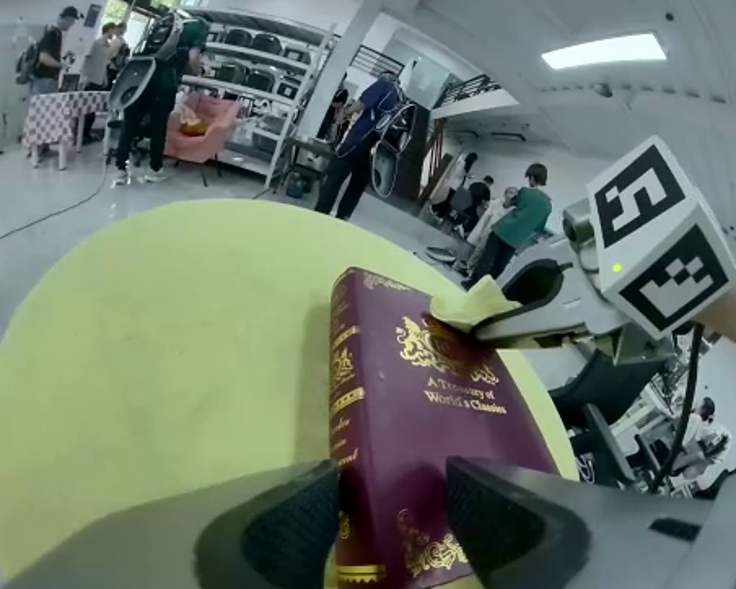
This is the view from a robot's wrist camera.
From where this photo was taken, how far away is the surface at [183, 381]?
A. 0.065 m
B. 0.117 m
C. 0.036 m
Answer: B
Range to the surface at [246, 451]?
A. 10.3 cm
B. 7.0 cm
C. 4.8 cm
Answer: A
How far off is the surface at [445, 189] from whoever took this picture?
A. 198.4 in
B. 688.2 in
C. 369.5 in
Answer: A
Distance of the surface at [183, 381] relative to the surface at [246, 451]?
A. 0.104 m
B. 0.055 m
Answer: B
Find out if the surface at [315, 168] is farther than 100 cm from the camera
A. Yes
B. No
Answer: A
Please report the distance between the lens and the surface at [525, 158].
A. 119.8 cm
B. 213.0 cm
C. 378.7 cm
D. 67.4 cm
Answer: C
